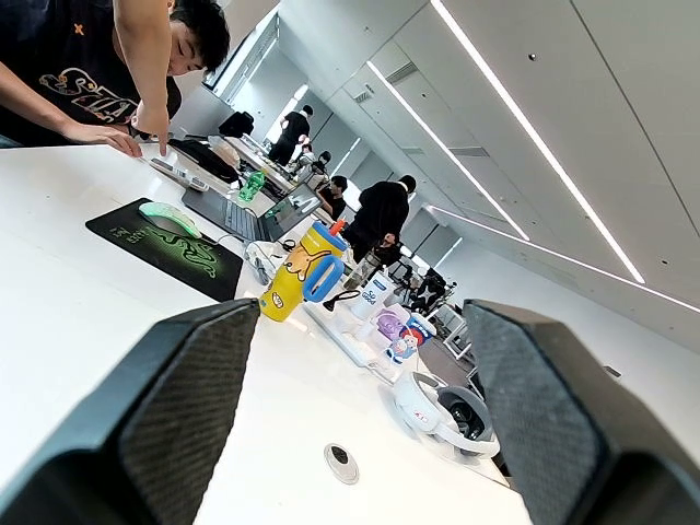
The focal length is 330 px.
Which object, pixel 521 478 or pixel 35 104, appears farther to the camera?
pixel 35 104

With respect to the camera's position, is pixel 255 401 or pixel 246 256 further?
pixel 246 256

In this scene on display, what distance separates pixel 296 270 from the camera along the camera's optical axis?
63.2 centimetres

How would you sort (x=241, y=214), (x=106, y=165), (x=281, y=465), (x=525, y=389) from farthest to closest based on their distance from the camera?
(x=241, y=214), (x=106, y=165), (x=281, y=465), (x=525, y=389)

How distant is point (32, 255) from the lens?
0.367 metres

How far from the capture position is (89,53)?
0.844m

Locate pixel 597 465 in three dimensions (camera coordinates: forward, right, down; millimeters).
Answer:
(48, 35, 26)

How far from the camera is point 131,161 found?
873 millimetres

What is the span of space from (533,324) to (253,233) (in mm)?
1041

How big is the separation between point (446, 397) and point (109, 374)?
2.865 ft

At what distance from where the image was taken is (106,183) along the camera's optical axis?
65.6 cm

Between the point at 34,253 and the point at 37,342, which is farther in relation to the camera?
the point at 34,253

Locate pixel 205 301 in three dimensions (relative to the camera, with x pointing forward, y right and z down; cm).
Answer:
(54.4, -25.0, 2.4)

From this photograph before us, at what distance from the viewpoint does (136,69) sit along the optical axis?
30.85 inches

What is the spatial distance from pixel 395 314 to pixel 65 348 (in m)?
0.957

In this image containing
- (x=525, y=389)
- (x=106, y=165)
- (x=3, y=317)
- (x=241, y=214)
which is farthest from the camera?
(x=241, y=214)

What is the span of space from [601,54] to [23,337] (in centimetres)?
299.3

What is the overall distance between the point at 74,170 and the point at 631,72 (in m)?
2.872

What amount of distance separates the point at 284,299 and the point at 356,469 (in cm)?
33.1

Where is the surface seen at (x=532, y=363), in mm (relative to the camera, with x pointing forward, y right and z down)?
(65, 34, 15)

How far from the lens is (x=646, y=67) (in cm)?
194.2

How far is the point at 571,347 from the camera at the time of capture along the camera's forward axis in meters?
0.065

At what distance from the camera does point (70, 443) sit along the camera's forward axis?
0.146ft
